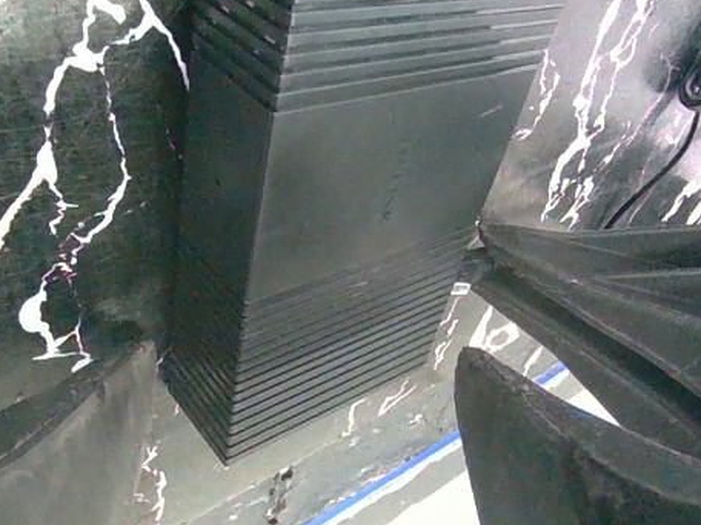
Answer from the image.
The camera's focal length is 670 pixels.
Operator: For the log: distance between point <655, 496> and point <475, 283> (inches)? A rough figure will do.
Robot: 6 inches
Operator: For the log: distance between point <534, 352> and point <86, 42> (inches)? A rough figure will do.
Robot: 12 inches
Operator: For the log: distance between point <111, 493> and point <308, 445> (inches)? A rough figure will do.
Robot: 5 inches
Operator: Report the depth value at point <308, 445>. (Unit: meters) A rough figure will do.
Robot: 0.24 meters
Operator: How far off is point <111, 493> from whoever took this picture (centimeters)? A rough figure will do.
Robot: 12 centimeters
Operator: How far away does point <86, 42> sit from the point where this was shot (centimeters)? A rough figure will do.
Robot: 10 centimeters
